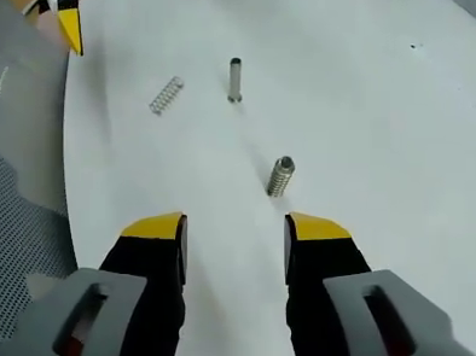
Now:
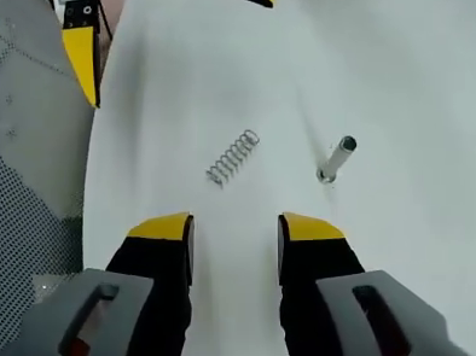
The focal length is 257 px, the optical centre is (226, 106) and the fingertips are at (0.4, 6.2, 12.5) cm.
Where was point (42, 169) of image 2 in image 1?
[27, 170]
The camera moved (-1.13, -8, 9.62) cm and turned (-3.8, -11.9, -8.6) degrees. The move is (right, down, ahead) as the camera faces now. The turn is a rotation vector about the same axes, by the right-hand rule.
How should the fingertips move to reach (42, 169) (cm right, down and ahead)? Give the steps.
Same point in image 1: (27, 170)
Lens distortion: too large to triangulate
Depth ≈ 19.2 cm
Right of the camera ≈ -17.4 cm
Down from the camera ≈ 6.0 cm
From the fingertips = (right, down, depth) − fingertips = (-17.4, 6.0, 19.2) − (0.4, 6.2, 12.5) = (-17.8, -0.2, 6.7) cm
Between the fingers? no
